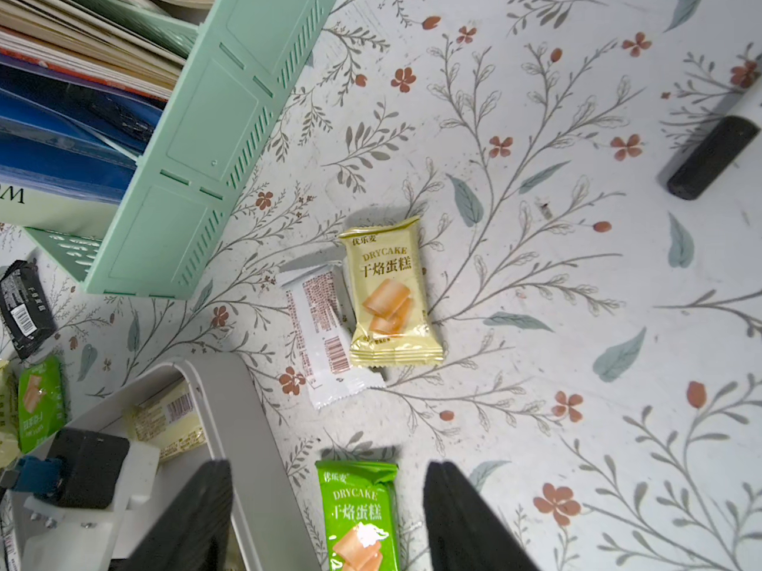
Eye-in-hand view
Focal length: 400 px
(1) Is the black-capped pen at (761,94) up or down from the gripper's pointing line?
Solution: up
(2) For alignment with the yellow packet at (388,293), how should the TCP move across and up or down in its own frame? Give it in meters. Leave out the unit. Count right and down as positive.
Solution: [+0.033, +0.038]
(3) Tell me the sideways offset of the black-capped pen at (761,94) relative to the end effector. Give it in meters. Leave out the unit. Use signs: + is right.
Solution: +0.198
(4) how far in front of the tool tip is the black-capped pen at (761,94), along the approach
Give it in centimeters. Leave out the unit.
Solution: 13.4
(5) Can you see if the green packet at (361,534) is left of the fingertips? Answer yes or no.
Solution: no
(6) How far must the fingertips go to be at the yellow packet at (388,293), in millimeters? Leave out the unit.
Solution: 152
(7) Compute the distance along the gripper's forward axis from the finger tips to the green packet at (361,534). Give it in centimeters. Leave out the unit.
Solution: 7.7
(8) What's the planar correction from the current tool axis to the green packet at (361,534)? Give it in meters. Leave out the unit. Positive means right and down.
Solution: [+0.017, +0.151]
